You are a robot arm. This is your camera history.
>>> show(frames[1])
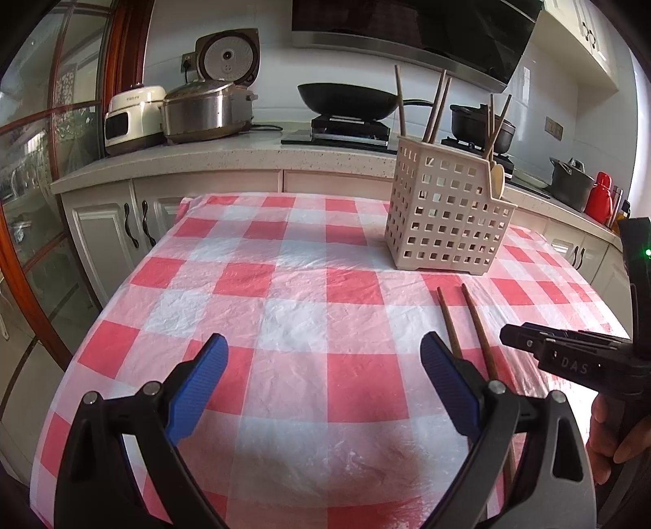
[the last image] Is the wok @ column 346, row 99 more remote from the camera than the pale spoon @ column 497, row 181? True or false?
true
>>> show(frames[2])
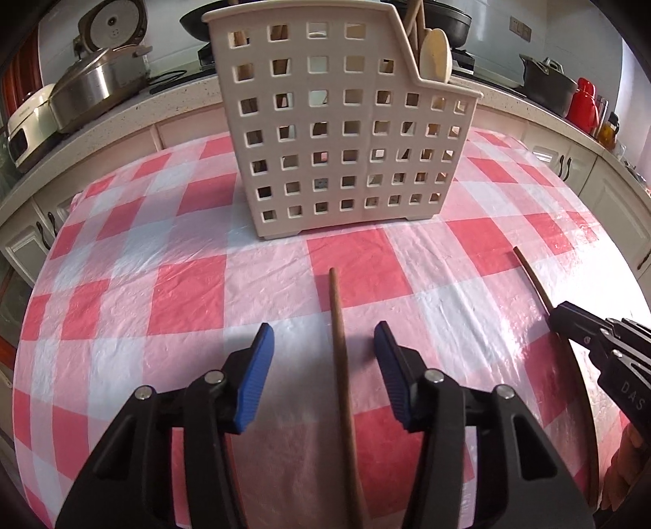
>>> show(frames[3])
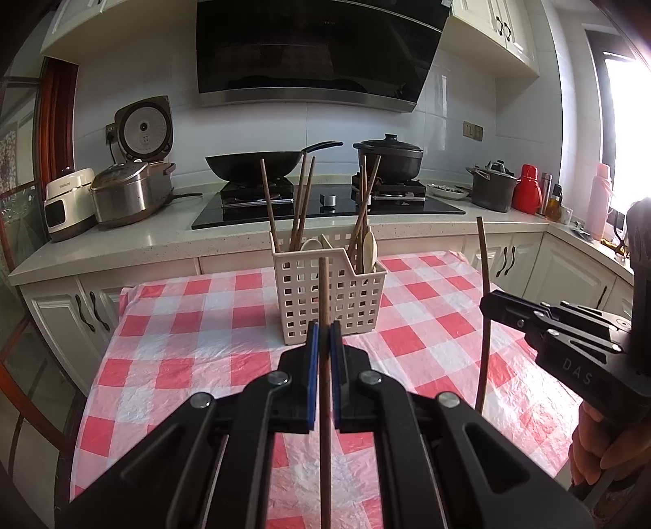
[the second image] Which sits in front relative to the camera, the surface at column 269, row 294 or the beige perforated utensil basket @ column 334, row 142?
the beige perforated utensil basket @ column 334, row 142
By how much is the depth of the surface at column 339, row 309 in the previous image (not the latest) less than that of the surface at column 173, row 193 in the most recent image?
72.8 centimeters
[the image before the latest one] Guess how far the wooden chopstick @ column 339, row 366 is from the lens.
11.6 centimeters
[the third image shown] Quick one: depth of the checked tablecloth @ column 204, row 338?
35.0 centimeters
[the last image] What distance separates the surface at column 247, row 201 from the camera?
67.4 centimeters
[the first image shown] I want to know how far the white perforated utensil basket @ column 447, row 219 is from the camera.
24.8 centimeters
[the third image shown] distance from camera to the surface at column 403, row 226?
57.9 centimeters
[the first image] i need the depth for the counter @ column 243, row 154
41.9 centimeters
